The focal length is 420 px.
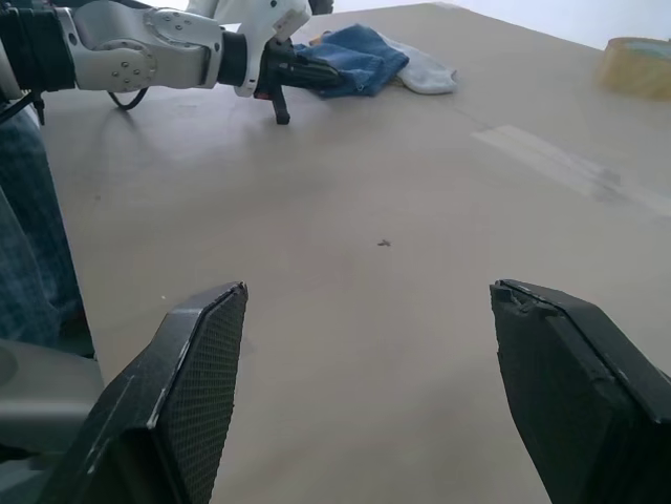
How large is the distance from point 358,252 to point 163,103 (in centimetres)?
30.9

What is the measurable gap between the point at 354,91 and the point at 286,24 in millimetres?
125

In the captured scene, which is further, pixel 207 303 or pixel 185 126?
pixel 185 126

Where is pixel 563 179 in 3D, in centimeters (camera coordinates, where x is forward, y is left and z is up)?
(34.4, -19.7, 6.1)

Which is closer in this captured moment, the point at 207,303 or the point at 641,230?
the point at 207,303

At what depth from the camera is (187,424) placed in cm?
6.4

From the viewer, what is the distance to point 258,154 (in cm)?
36.0

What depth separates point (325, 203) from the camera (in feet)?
1.007

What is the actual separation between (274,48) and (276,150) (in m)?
0.108

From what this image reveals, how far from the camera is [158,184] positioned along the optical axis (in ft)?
1.065

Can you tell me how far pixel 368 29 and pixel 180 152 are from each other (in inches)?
12.90

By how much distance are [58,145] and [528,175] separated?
416mm

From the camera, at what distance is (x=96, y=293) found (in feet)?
0.779

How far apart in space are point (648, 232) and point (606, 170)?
93 mm

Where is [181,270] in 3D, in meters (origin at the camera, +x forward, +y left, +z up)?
(0.252, 0.090, -0.011)

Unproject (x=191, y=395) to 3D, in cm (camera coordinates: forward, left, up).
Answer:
(6.6, 2.2, -2.3)

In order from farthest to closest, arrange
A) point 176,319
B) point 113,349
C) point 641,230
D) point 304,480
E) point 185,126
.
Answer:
point 185,126
point 641,230
point 113,349
point 304,480
point 176,319

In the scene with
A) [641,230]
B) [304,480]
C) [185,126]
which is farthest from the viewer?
[185,126]

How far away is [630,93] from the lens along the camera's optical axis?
0.510 m

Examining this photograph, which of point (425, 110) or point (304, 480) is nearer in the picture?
point (304, 480)

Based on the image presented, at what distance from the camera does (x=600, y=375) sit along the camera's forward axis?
0.062 m

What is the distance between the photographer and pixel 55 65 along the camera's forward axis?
316 mm

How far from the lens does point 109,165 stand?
13.58 inches
